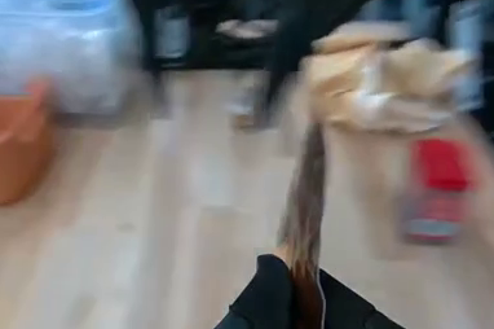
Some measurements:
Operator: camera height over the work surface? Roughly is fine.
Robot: 12 in
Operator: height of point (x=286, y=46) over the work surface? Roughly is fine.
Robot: 9 in
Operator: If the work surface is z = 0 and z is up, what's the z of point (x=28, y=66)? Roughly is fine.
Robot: 3 in
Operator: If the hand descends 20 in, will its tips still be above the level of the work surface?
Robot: no
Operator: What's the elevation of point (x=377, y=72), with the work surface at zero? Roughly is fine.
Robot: 3 in
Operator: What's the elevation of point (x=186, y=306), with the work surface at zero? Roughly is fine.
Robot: 0 in
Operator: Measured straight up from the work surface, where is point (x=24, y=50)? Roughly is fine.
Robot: 4 in
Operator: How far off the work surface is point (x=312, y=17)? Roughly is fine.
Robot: 9 in
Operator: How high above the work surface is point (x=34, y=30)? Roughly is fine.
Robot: 5 in
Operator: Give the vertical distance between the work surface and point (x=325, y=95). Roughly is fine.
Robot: 1 in
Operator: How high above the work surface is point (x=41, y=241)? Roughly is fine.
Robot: 0 in
